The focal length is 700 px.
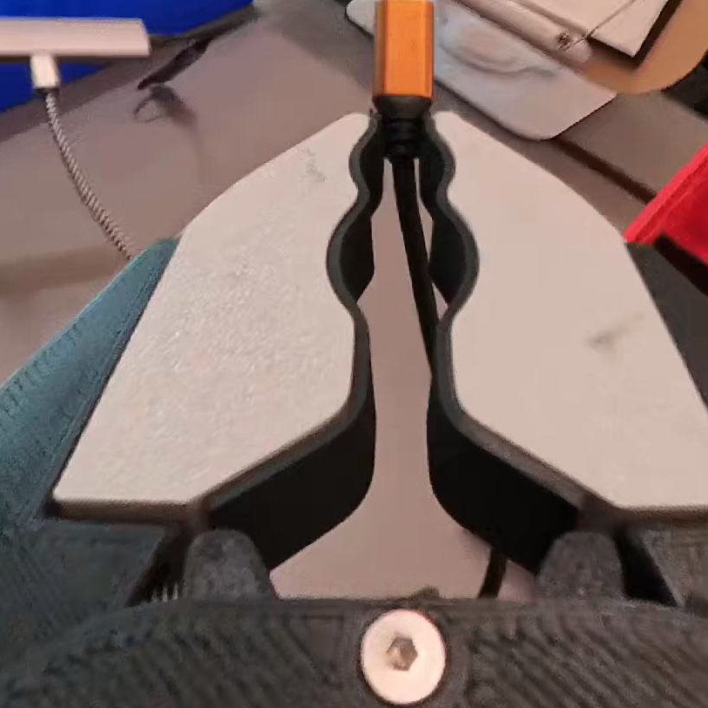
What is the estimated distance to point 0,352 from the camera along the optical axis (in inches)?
13.20

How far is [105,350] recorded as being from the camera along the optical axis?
84 millimetres

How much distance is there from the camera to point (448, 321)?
86mm

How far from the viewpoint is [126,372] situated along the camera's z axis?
0.081 metres

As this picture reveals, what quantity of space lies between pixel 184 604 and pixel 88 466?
0.019 m

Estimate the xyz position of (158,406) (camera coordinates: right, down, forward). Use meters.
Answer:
(-0.020, 0.004, 0.078)

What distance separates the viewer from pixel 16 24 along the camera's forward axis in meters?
0.277

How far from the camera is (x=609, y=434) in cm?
7.3

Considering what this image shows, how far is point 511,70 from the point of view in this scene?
0.561m

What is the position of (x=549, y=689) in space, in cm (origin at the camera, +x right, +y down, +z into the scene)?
(1.4, 2.2, 5.6)

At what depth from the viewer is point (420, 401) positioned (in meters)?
0.365

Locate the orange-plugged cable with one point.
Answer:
[403,46]
